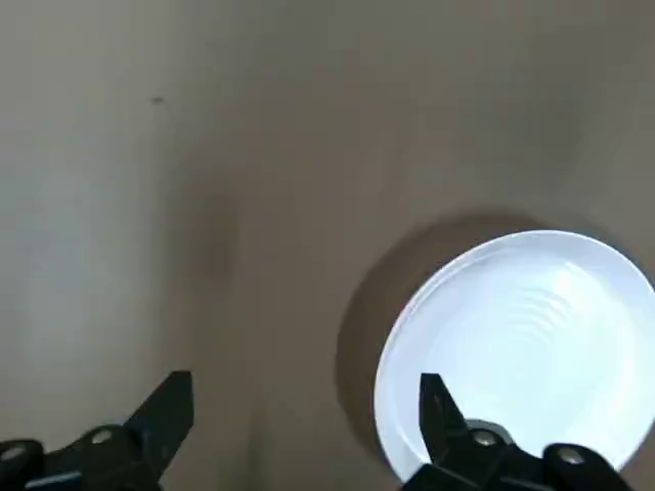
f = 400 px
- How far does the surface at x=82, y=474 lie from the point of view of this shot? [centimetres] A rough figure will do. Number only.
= 8
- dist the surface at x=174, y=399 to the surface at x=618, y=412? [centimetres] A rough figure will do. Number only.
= 27
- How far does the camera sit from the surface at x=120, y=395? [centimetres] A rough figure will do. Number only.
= 22
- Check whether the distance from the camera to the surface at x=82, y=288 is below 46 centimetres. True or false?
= True.
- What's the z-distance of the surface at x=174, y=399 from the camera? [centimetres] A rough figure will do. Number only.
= 13
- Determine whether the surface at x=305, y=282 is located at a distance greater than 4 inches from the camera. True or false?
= True.
